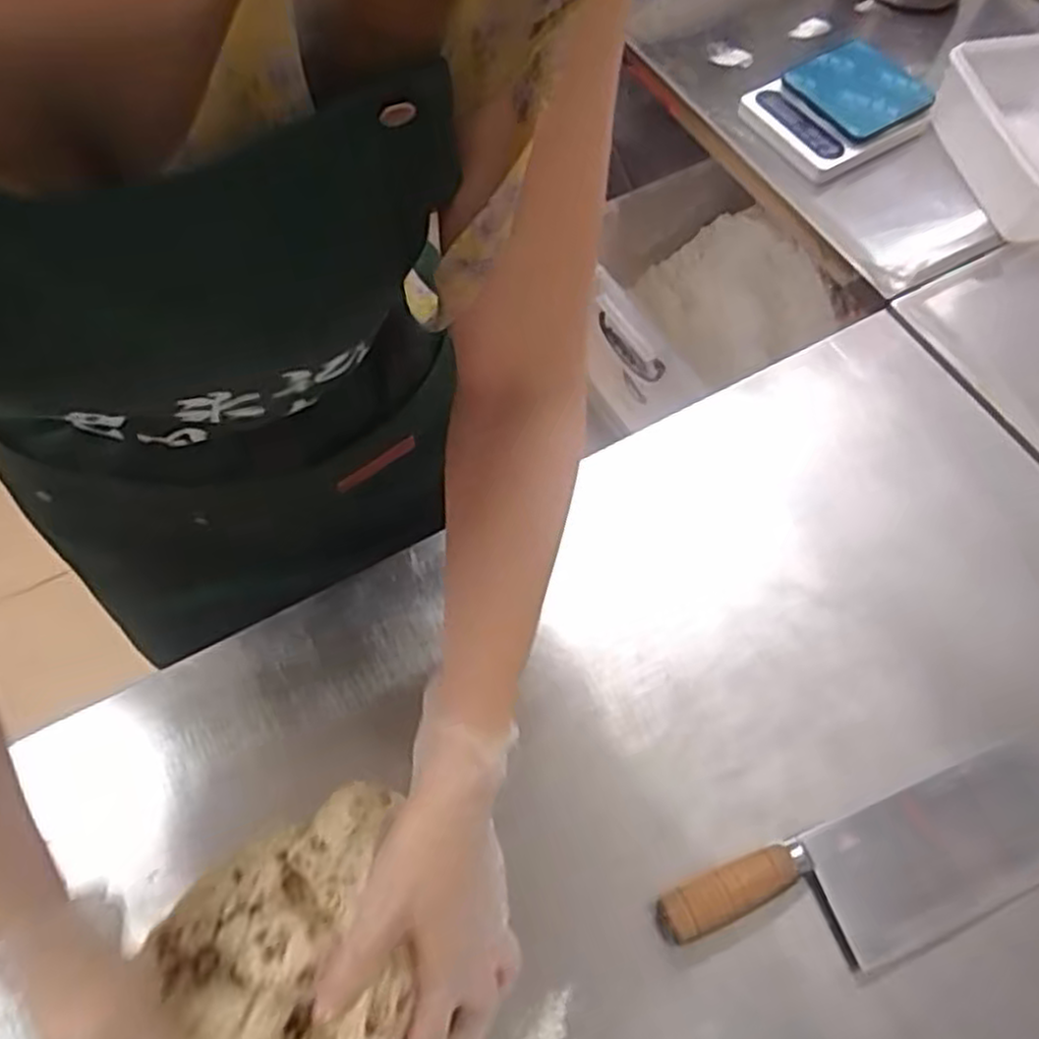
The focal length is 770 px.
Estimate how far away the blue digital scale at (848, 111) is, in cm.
83.4
